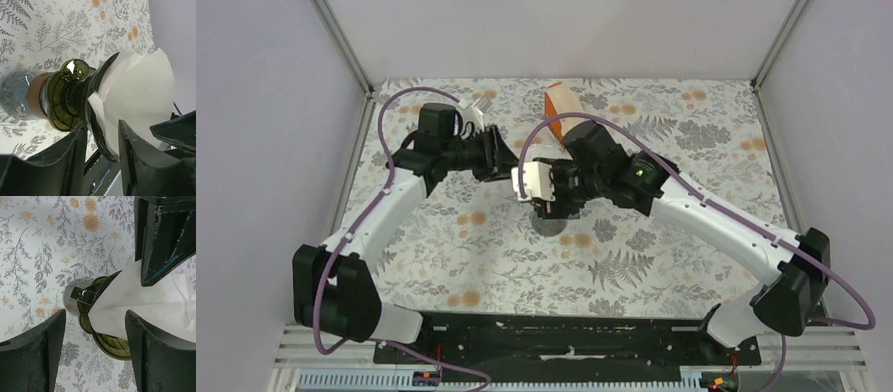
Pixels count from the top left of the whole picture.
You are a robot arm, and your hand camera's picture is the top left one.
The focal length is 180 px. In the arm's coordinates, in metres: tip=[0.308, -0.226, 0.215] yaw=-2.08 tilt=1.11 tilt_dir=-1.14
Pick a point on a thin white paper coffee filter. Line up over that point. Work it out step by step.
Thin white paper coffee filter: at (137, 92)
Spot straight below the gripper: (102, 124)
Offset right in the picture ≈ 0.034 m
Offset up in the picture ≈ 0.027 m
Picture right, in the arm's axes = (cos(yaw), sin(yaw)) = (cos(-2.08), sin(-2.08)) = (-0.487, -0.873)
Picture up, in the arm's axes = (-sin(yaw), cos(yaw)) = (0.873, -0.487)
Move = offset right · picture right + offset up · picture up = 0.034 · (-0.487, -0.873) + 0.027 · (0.873, -0.487) = (0.007, -0.043) m
New position = tip + move = (0.308, -0.226) + (0.007, -0.043) = (0.315, -0.269) m
Length of the move = √(0.007² + (-0.043)²) = 0.044 m
Lined up to begin with (within 0.02 m)? 0.044 ≥ 0.02, so no
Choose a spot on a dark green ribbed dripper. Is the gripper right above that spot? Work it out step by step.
Dark green ribbed dripper: at (64, 101)
Spot straight below the gripper: (102, 124)
Offset right in the picture ≈ 0.016 m (as if seen from straight overhead; perspective puts the point's pixel left of the landing spot)
Offset up in the picture ≈ 0.017 m
Picture right, in the arm's axes = (cos(yaw), sin(yaw)) = (cos(-2.08), sin(-2.08)) = (-0.487, -0.873)
Picture up, in the arm's axes = (-sin(yaw), cos(yaw)) = (0.873, -0.487)
Move = offset right · picture right + offset up · picture up = 0.016 · (-0.487, -0.873) + 0.017 · (0.873, -0.487) = (0.007, -0.022) m
New position = tip + move = (0.308, -0.226) + (0.007, -0.022) = (0.315, -0.248) m
Length of the move = √(0.007² + (-0.022)²) = 0.023 m
Lined up (within 0.02 m)? 0.023 ≥ 0.02, so no
